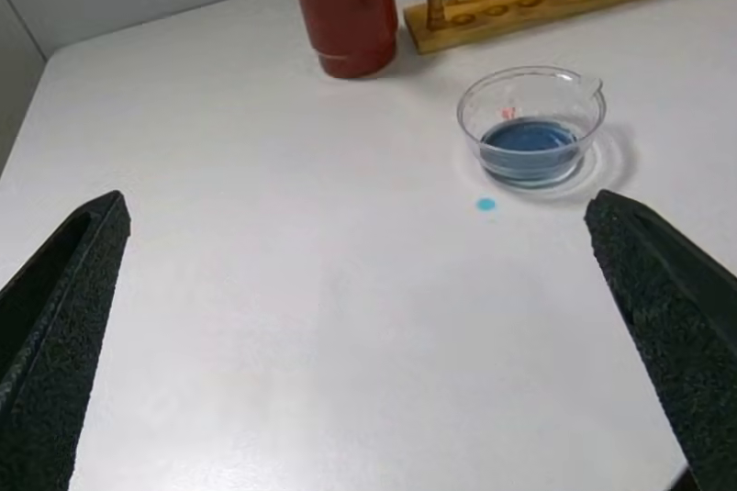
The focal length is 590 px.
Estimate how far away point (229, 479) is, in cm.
29.2
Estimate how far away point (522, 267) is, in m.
0.335
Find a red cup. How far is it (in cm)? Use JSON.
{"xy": [349, 4], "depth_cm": 45.3}
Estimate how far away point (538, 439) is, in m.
0.270
